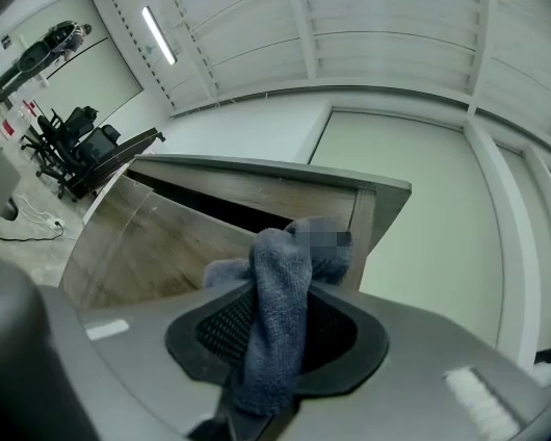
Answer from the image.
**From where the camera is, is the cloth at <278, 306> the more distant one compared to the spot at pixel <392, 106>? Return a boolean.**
false

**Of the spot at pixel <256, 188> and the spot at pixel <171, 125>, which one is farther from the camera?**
the spot at pixel <171, 125>

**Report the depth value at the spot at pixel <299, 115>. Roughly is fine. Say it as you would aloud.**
one thousand two hundred ninety-five millimetres

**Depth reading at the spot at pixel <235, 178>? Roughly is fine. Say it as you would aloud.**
one hundred ninety-seven millimetres

